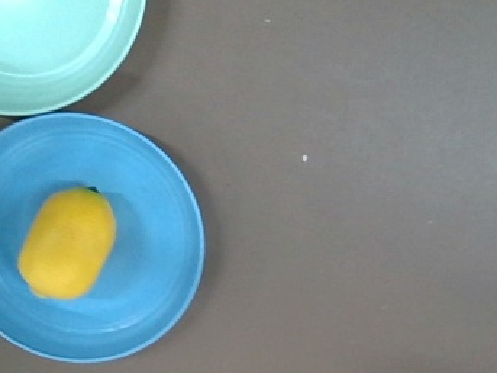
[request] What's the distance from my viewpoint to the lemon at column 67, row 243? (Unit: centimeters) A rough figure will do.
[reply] 39 cm or so.
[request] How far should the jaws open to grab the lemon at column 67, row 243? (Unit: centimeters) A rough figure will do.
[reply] 5 cm, roughly.
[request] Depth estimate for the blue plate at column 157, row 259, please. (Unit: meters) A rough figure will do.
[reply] Approximately 0.45 m.
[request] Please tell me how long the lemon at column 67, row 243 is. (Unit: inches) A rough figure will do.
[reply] around 3 in
